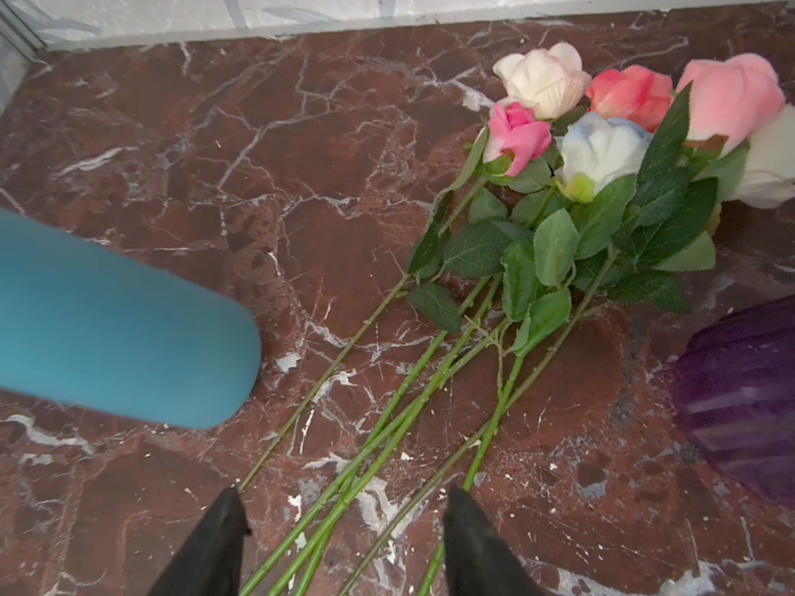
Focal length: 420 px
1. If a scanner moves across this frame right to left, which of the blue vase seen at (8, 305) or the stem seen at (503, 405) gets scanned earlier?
the stem
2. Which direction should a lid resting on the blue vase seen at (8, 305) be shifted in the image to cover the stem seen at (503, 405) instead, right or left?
right
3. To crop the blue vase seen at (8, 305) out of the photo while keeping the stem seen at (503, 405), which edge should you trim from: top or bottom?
top
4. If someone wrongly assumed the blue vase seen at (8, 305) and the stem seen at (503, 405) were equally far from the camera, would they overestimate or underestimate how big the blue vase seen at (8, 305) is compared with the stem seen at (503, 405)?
overestimate
